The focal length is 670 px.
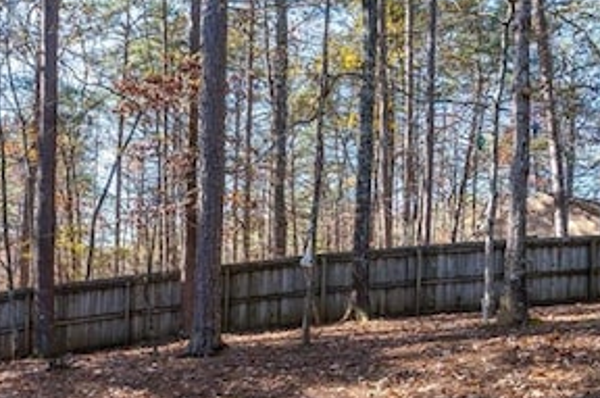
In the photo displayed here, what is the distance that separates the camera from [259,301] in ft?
39.5

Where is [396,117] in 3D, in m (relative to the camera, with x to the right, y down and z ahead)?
(2.56, -2.13, 19.23)

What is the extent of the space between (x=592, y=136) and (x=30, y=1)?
1655 centimetres

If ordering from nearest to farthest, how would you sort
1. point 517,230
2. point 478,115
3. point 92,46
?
1. point 517,230
2. point 92,46
3. point 478,115

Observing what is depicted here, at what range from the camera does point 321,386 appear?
242 inches

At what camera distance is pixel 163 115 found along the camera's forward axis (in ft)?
36.5

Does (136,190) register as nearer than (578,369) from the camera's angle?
No

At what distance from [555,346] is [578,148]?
61.3 ft

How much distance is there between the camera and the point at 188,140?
10.2 metres

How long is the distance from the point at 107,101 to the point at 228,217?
4.21 meters

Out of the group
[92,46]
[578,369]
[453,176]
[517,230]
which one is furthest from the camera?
[453,176]

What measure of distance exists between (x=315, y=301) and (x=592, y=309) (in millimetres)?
4434

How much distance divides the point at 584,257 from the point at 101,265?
48.9 ft

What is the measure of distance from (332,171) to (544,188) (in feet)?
23.0

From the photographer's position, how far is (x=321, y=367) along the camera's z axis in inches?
267

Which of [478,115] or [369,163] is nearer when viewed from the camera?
[369,163]

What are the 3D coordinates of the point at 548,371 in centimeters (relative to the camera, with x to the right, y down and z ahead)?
(208, 148, 577)

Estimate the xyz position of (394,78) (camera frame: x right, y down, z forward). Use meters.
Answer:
(2.31, -2.96, 17.92)

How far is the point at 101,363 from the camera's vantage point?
797 cm

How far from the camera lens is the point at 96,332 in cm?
1109

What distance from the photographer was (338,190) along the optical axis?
2237cm

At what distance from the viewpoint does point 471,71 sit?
20208mm
